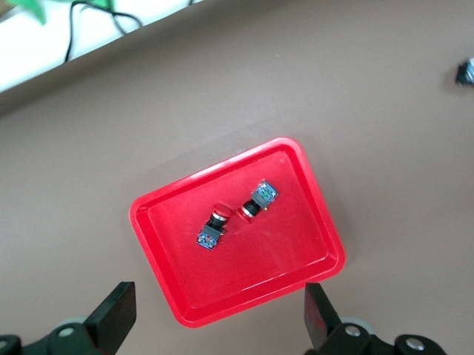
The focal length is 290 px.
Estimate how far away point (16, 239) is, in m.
0.55
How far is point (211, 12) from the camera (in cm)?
49.9
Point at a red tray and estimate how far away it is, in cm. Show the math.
Position in the image: (264, 259)
Opposite edges: (154, 271), (323, 199)
Apparent size = sqrt((323 - 154)^2 + (271 - 199)^2) = 184 px
Actual size: about 32.7 cm
Depth = focal length * actual size / apparent size = 290 * 32.7 / 184 = 51.5 cm
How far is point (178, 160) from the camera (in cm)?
52.5
